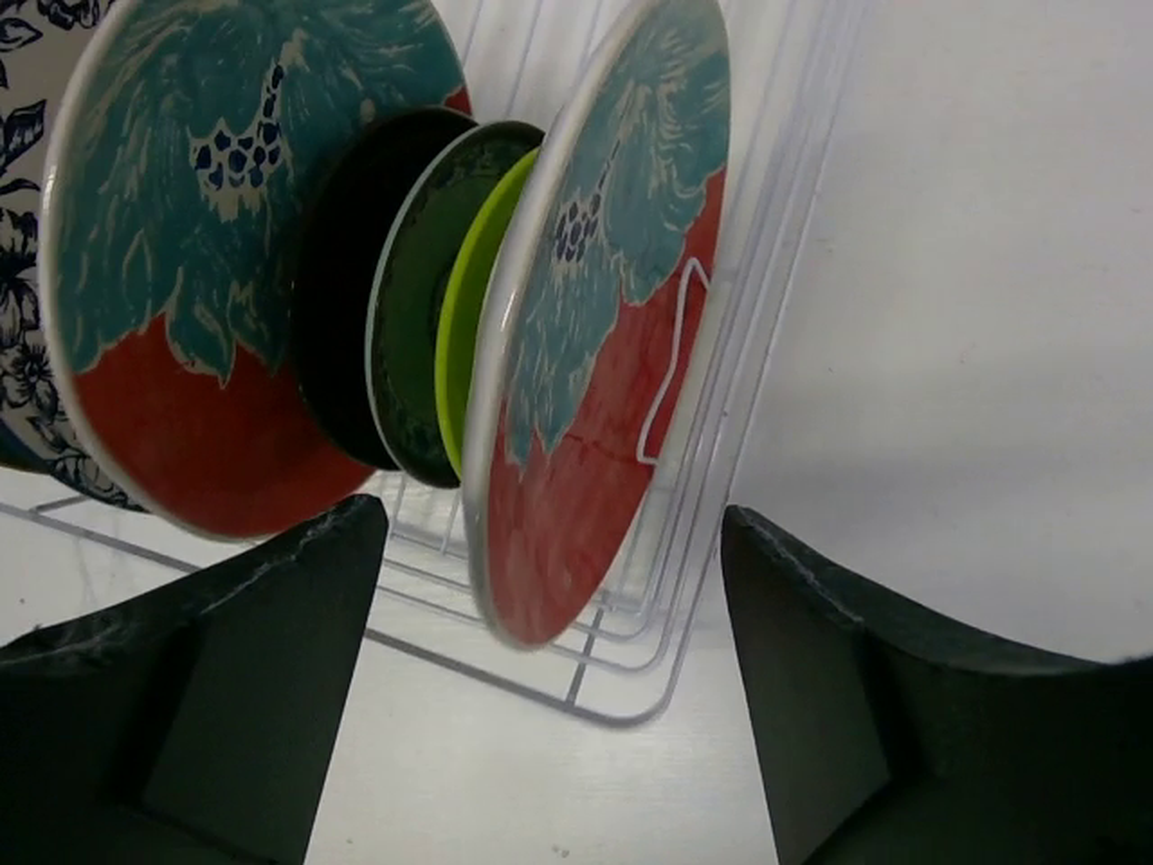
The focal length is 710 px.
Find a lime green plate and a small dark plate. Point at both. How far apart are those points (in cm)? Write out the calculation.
Lime green plate: pixel (471, 274), depth ~ 22.9 cm
Small dark plate: pixel (370, 184), depth ~ 23.7 cm
Offset across the image ~ 4.8 cm
Depth offset = 23.7 - 22.9 = 0.8 cm
Total distance = sqrt(offset across the image**2 + depth offset**2) = sqrt(4.8**2 + 0.8**2) = 4.9 cm
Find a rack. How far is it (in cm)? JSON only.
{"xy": [609, 674], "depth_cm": 36.6}
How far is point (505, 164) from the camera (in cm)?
25.9
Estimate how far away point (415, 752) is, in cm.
38.3
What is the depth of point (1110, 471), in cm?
32.9
